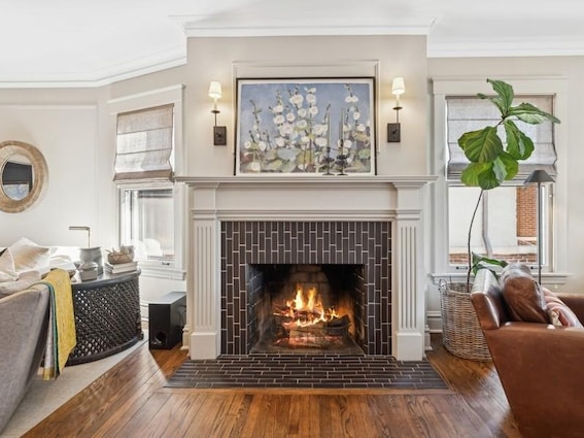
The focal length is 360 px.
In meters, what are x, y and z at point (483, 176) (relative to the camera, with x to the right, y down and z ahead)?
(1.45, -0.32, 2.63)

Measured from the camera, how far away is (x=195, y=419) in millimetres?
2033

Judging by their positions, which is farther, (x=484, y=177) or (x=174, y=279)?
(x=174, y=279)

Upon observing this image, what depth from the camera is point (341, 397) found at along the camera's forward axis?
2.24 metres

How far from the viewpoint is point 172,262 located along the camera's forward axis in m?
3.68

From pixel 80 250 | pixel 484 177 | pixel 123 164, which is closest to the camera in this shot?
pixel 484 177

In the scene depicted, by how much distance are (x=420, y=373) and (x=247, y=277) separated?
148cm

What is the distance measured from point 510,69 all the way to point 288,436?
359cm

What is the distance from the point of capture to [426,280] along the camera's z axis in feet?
11.1

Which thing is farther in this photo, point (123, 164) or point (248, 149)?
point (123, 164)

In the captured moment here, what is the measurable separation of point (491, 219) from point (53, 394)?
383 cm

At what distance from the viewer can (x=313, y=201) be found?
280 cm

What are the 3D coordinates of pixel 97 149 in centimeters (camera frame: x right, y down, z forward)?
(-216, -77, 403)

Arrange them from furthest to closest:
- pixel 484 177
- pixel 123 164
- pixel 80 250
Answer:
pixel 123 164, pixel 80 250, pixel 484 177

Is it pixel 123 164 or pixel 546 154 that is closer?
pixel 546 154

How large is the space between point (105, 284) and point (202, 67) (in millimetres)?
1938

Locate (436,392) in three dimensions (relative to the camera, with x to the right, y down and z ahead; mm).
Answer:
(940, 1126, 2275)

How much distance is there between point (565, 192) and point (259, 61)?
3.06 meters

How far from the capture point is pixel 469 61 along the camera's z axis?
3.31 m

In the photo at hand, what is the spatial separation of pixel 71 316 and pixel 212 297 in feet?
3.12

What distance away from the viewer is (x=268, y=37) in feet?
9.72

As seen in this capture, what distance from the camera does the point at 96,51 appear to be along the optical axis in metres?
3.58

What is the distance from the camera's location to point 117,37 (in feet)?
10.9
